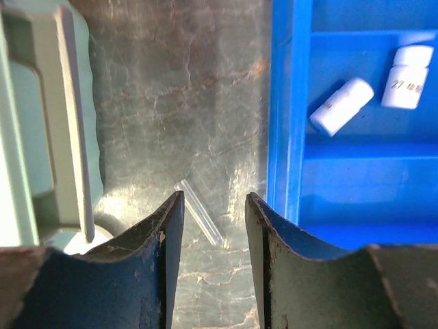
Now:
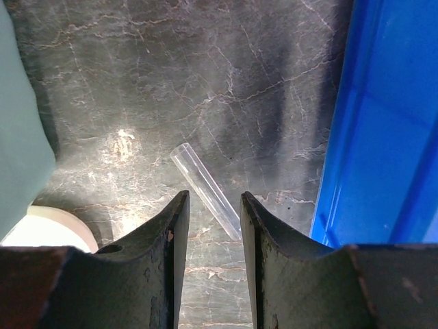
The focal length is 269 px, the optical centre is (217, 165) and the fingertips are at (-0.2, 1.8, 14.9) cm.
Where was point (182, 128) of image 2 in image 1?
[181, 170]
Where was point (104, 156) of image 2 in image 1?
[132, 188]
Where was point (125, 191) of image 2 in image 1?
[143, 212]
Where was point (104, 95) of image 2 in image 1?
[137, 152]
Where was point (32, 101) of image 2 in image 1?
[97, 155]
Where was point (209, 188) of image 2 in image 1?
[198, 209]
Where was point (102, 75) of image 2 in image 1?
[138, 140]
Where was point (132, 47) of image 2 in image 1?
[156, 126]
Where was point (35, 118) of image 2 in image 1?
[96, 165]
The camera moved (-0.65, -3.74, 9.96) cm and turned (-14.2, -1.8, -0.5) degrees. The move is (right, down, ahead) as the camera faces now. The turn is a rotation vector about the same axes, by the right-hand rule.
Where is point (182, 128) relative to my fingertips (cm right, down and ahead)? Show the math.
In image 1: (181, 170)
Lens distortion: small
Without the rotation = (181, 170) rotated by (14.2, 1.8, 0.5) degrees = (189, 102)
Parallax in y = 102 - 128 = -26 px
Pixels from centre = 102 - 165 = -63 px
Depth = (focal length * move down - pixels from centre * move ahead) / parallax = (269 * (-3.74) - (-63) * 9.96) / (-26) = (-1006.06 - (-627.48)) / (-26) = -378.58 / (-26) = 14.6 cm
Right of the camera = (x - centre x) * depth / focal length = (182 - 217) * 14.6 / 269 = -1.9 cm
Down from the camera = (y - centre y) * depth / focal length = (128 - 165) * 14.6 / 269 = -2.0 cm
From the fingertips = (right, down, depth) - fingertips = (-1.9, -2.0, 14.6) - (-0.2, 1.8, 14.9) = (-1.7, -3.8, -0.3) cm
Between the fingers? no
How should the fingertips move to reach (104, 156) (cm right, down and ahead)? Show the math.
In image 1: (132, 188)
Lens distortion: small
Without the rotation = (132, 188) rotated by (14.2, 1.8, 0.5) degrees = (141, 120)
Parallax in x = 141 - 104 = 37 px
Pixels from centre = 141 - 217 = -76 px
Depth = (focal length * move right - pixels from centre * move ahead) / parallax = (269 * (-0.65) - (-76) * 9.96) / 37 = (-174.85 - (-756.96)) / 37 = 582.11 / 37 = 15.7 cm
Right of the camera = (x - centre x) * depth / focal length = (104 - 217) * 15.7 / 269 = -6.6 cm
Down from the camera = (y - centre y) * depth / focal length = (156 - 165) * 15.7 / 269 = -0.5 cm
From the fingertips = (right, down, depth) - fingertips = (-6.6, -0.5, 15.7) - (-0.2, 1.8, 14.9) = (-6.4, -2.3, 0.8) cm
Between the fingers? no
